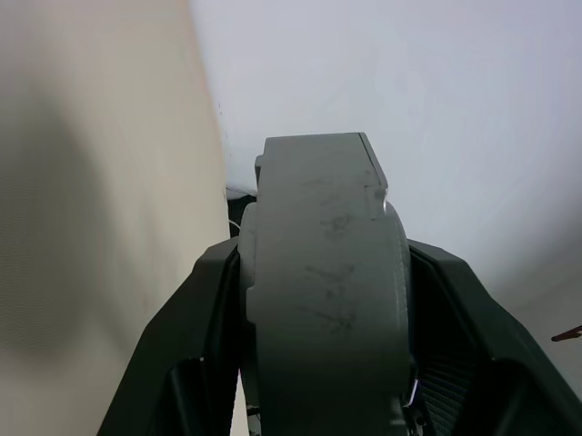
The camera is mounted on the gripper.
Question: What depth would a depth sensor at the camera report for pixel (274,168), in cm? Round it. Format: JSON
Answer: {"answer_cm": 9}

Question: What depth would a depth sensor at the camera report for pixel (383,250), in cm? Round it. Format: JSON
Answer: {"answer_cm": 7}

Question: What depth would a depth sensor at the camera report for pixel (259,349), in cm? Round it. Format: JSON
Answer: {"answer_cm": 7}

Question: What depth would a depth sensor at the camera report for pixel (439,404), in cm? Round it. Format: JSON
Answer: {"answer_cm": 7}

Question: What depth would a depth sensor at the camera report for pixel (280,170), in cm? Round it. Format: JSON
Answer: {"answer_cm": 9}

